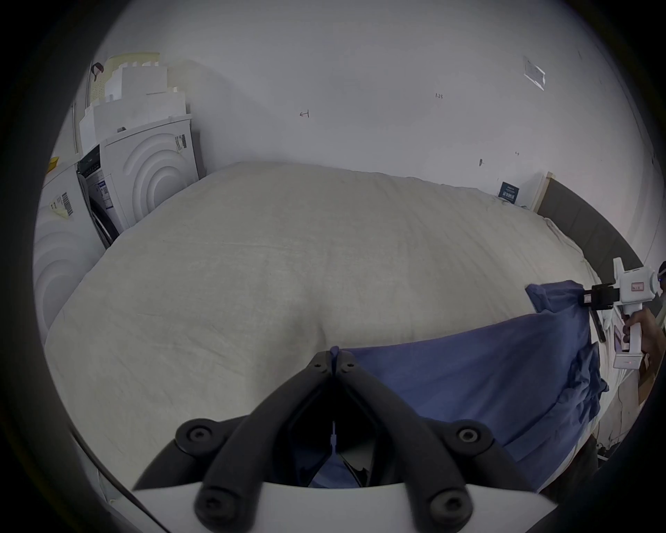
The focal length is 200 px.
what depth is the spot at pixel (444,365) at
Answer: 7.6 in
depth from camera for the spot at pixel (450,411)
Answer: 6.1 in
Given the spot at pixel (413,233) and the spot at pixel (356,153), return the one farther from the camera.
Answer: the spot at pixel (356,153)
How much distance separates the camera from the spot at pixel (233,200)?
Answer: 20.0 in
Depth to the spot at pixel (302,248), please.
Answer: 14.0 in
